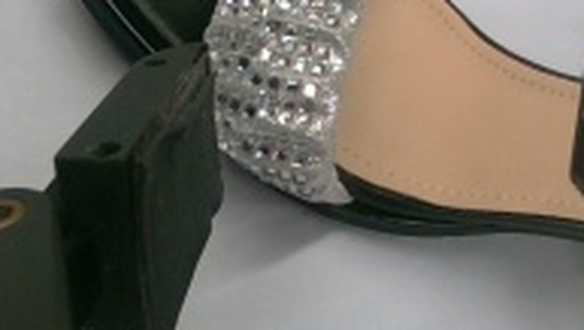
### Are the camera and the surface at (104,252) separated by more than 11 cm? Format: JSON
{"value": false}

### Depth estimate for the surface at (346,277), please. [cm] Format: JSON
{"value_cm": 16}

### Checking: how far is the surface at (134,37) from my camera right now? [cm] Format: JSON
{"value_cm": 16}

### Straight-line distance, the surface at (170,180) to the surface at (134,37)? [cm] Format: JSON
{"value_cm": 8}

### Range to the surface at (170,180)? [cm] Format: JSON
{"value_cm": 9}

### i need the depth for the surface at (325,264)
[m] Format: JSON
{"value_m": 0.16}

